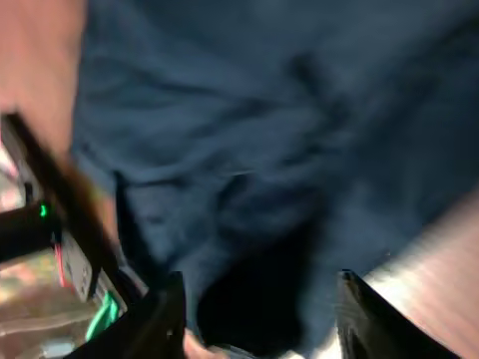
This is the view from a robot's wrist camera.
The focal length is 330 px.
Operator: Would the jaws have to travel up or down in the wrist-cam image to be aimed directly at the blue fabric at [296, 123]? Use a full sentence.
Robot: In the wrist camera frame, the gripper points at the blue fabric by going up.
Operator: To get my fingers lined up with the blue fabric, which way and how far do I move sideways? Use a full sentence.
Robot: The left-right offset of the blue fabric with respect to the end effector is 0.018 metres to the right.
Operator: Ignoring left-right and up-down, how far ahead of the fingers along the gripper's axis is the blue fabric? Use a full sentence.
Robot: Measured along the approach axis, the fingertips are short of the blue fabric by 0.088 metres.
